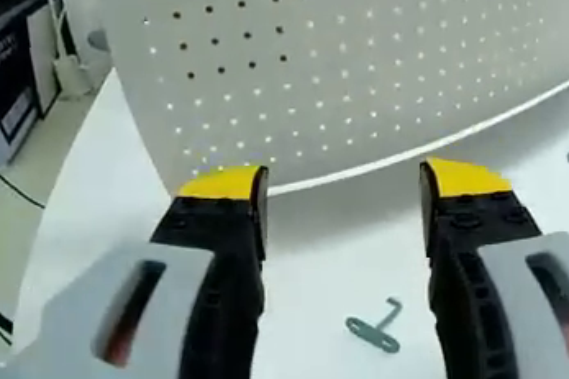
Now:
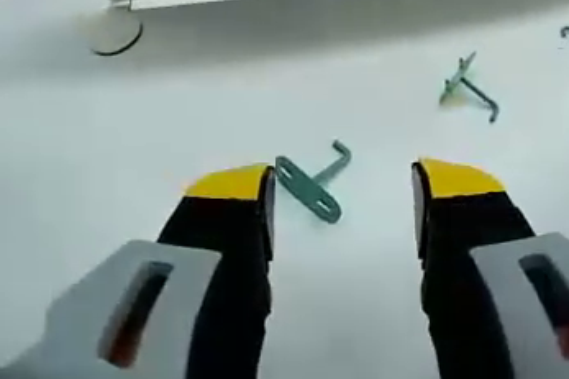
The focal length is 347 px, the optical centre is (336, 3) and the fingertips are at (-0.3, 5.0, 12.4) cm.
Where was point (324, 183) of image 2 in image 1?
[384, 328]
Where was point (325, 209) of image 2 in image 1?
[387, 345]
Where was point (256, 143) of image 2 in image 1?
[325, 310]
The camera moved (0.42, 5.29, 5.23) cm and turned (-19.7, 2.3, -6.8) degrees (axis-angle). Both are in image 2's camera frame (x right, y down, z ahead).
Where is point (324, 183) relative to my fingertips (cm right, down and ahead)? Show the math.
In image 1: (384, 328)
Lens distortion: too large to triangulate
Depth: about 17.2 cm
Right of the camera: about -0.7 cm
Down from the camera: about 9.9 cm
From the fingertips = (right, down, depth) - fingertips = (-0.7, 9.9, 17.2) - (-0.3, 5.0, 12.4) = (-0.4, 4.9, 4.8) cm
Between the fingers? no
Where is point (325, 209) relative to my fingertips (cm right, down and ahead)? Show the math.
In image 1: (387, 345)
Lens distortion: too large to triangulate
Depth: about 15.1 cm
Right of the camera: about -0.6 cm
Down from the camera: about 10.2 cm
From the fingertips = (right, down, depth) - fingertips = (-0.6, 10.2, 15.1) - (-0.3, 5.0, 12.4) = (-0.3, 5.2, 2.7) cm
Between the fingers? no
